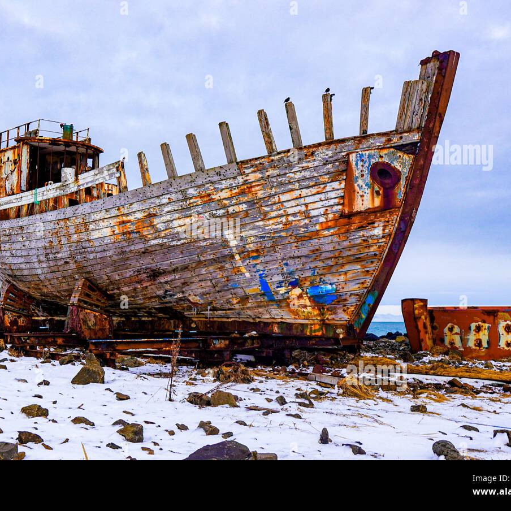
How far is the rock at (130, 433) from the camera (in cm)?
340.8
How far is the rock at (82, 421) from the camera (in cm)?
378.0
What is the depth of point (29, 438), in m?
3.205
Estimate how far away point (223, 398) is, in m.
4.758
